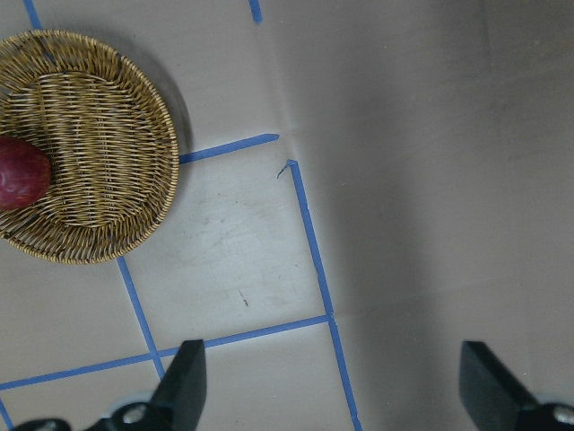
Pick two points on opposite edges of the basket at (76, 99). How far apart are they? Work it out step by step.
Actual size ≈ 24.4 cm
Opposite edges: (89, 37), (89, 262)
Apparent size = 262 − 37 = 225 px
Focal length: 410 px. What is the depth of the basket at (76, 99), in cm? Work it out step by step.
Depth = focal length × actual size ÷ apparent size = 410 × 24.4 ÷ 225 = 44.5 cm
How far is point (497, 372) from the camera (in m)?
0.123
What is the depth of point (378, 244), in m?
0.503
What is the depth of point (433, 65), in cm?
45.7
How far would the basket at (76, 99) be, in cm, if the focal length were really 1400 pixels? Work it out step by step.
Depth = focal length × actual size ÷ apparent size = 1400 × 24.4 ÷ 225 = 151.8 cm
